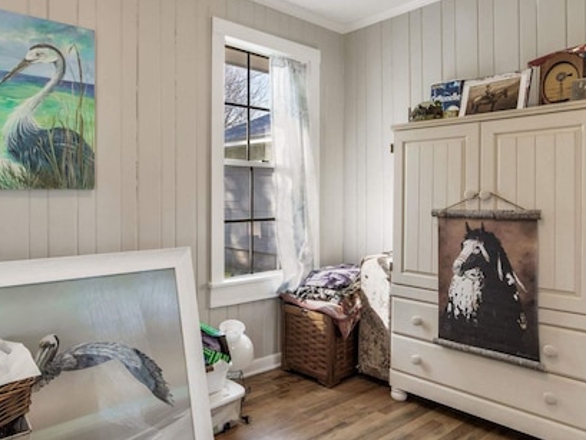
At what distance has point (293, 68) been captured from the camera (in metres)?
3.34

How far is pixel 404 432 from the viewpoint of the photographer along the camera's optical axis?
2524 millimetres

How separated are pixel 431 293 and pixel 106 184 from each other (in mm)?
1905

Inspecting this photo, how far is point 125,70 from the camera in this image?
239 cm

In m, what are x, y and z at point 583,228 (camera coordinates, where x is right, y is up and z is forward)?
(1.28, -0.04, 2.24)

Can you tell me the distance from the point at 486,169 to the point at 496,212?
0.23 m

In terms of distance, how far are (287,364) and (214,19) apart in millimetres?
2368

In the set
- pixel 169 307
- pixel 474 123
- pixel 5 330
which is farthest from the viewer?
pixel 474 123

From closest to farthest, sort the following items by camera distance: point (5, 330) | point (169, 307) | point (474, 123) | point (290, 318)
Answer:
1. point (5, 330)
2. point (169, 307)
3. point (474, 123)
4. point (290, 318)

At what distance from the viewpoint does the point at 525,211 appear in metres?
2.39

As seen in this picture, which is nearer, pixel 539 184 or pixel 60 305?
pixel 60 305

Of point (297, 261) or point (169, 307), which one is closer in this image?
point (169, 307)

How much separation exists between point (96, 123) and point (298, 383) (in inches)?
81.5

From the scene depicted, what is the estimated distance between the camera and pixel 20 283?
5.74 ft

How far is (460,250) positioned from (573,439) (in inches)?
37.7

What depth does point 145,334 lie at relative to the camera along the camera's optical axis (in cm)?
204

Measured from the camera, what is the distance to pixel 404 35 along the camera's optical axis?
11.3 ft

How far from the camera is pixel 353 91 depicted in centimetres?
376

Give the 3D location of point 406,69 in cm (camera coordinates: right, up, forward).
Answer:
(80, 109, 344)

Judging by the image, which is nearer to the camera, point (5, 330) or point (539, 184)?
point (5, 330)

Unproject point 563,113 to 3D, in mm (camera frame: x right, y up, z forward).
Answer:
(1221, 488, 2273)

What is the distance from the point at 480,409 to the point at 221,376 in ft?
4.47

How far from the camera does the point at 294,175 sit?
3.33 metres
